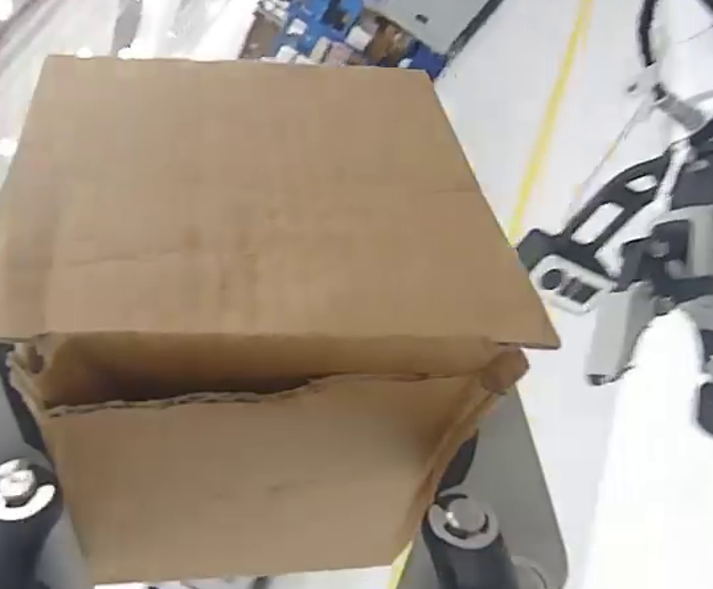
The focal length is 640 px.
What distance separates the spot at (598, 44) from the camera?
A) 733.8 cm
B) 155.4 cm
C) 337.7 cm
C
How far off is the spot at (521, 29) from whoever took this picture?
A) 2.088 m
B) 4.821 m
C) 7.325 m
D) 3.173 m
B
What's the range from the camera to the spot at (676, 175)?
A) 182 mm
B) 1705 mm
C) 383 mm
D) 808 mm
C
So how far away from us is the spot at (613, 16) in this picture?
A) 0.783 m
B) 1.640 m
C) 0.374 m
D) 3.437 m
D
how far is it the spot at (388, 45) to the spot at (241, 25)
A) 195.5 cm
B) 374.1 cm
A
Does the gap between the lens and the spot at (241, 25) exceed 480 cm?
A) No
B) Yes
B
